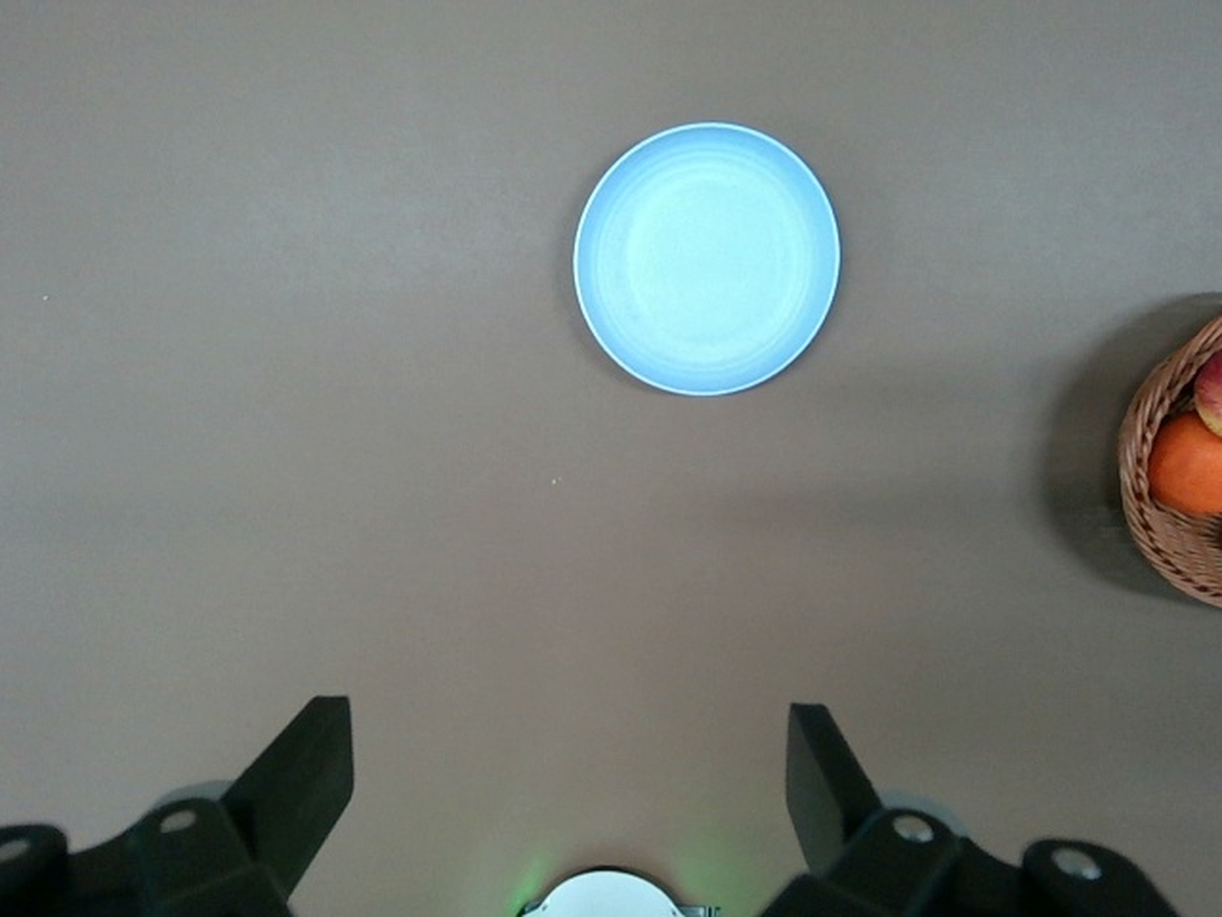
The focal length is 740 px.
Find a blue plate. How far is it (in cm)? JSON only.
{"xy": [707, 256], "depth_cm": 57.2}
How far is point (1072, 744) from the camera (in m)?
0.658
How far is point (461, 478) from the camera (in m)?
0.634
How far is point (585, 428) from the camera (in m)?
0.617
